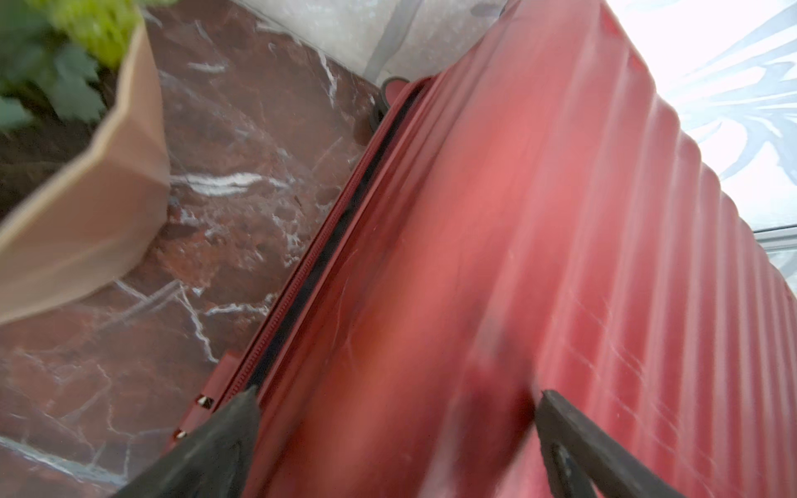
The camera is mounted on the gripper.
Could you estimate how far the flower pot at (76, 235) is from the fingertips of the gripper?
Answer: 12.7 centimeters
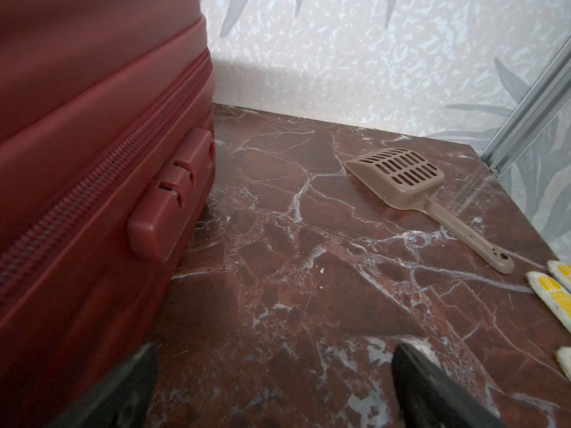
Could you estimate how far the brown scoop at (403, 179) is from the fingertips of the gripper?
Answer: 25.2 centimeters
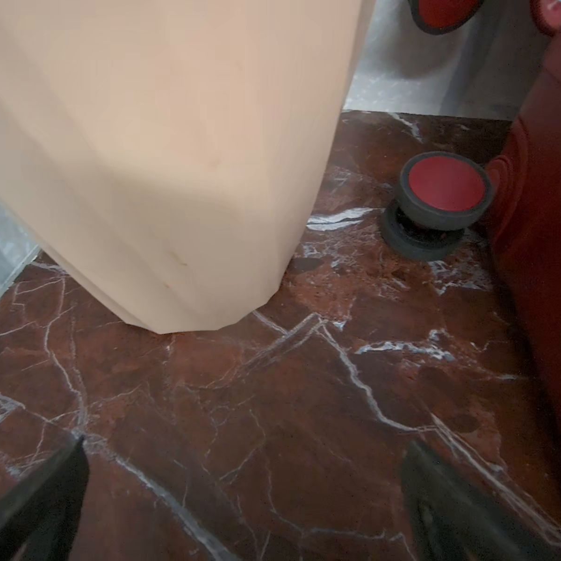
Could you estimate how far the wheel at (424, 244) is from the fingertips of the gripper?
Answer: 19.2 centimeters
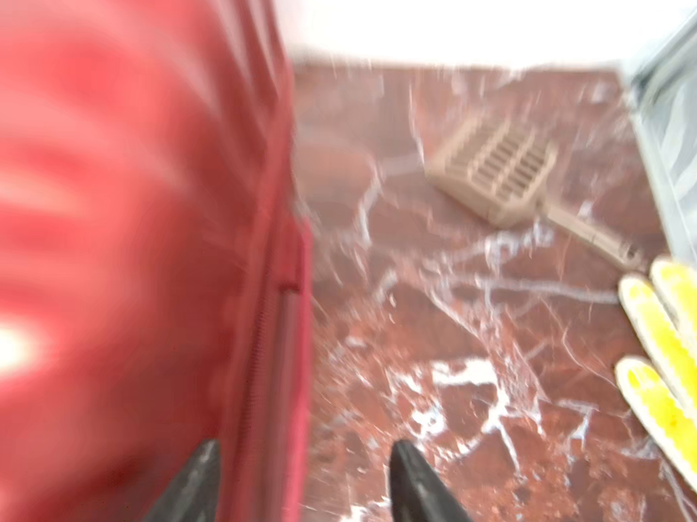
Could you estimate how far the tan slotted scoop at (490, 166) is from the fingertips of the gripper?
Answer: 31.2 centimeters
